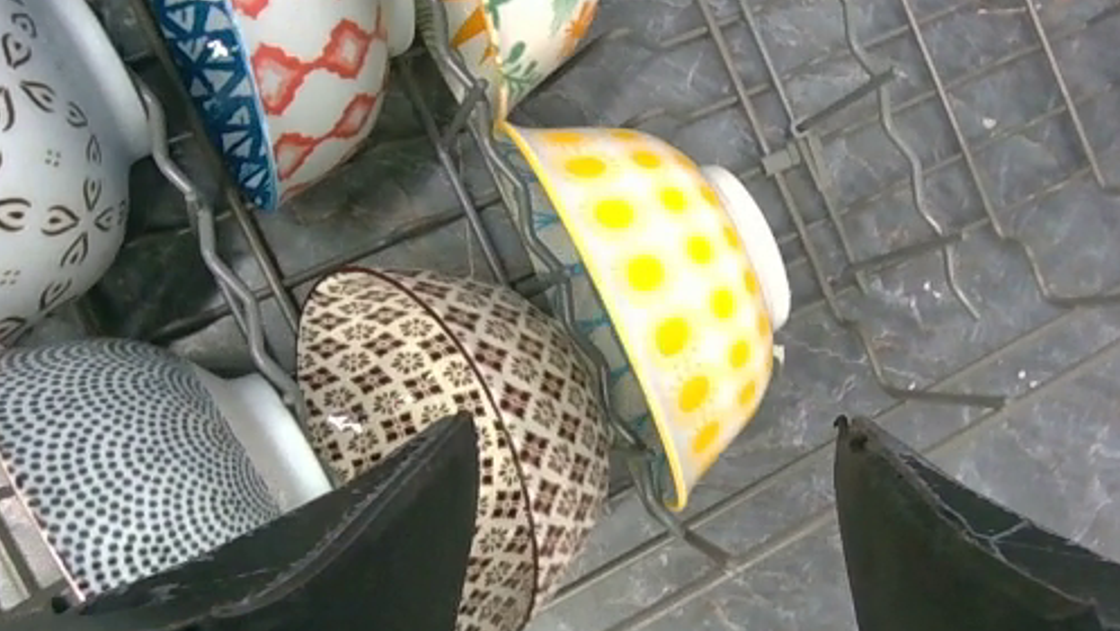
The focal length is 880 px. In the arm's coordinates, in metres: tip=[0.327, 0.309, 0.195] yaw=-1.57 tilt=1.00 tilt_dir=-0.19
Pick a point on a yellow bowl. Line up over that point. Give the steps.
Yellow bowl: pixel (643, 289)
Spot straight below the gripper: (569, 437)
Error right in the image ≈ 0.012 m
Error up in the image ≈ 0.035 m
Image right, in the arm's axes = (cos(yaw), sin(yaw)) = (cos(-1.57), sin(-1.57)) = (0.001, -1.000)
Image up, in the arm's axes = (-sin(yaw), cos(yaw)) = (1.000, 0.001)
Move = error right * image right + error up * image up = 0.012 * (0.001, -1.000) + 0.035 * (1.000, 0.001) = (0.035, -0.012) m
Goal = tip + move = (0.327, 0.309) + (0.035, -0.012) = (0.362, 0.297) m
Distance to move = sqrt(0.035^2 + (-0.012)^2) = 0.037 m
Lined up to begin with (within 0.02 m)? 0.037 >= 0.02, so no
